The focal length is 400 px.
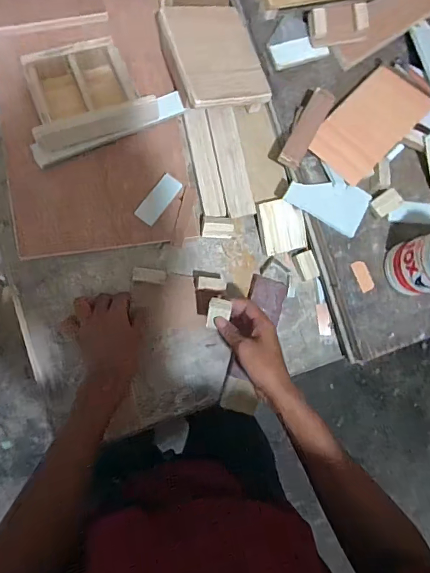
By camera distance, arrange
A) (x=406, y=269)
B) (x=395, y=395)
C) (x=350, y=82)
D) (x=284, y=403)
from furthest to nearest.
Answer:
(x=395, y=395) → (x=350, y=82) → (x=406, y=269) → (x=284, y=403)

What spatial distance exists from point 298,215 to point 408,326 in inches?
9.17

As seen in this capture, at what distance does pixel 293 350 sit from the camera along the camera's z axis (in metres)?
0.611

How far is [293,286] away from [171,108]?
32.5 centimetres

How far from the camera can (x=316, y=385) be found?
142.7 cm

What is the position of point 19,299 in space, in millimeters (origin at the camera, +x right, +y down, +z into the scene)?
(-269, 19, 548)

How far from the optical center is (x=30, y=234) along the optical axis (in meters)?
0.549

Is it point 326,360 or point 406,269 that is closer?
point 406,269

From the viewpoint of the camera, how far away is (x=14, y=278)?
541 mm

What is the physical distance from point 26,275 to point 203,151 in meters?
0.312

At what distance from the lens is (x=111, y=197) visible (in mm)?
574

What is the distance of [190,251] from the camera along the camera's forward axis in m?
0.597

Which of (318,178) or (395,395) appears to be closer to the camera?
(318,178)

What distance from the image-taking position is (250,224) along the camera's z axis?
2.027 feet

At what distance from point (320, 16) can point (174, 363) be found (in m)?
0.548

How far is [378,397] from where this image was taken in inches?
58.33

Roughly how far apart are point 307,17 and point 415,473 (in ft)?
5.033

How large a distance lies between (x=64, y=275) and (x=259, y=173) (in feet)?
1.082

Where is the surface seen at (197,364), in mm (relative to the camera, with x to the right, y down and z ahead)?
(-25, 116, 587)

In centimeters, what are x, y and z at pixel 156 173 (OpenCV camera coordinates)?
(-8.6, -16.8, 58.7)

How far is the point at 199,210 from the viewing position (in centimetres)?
59.8

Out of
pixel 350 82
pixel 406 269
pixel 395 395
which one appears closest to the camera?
pixel 406 269

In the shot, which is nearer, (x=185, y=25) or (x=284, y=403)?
(x=284, y=403)
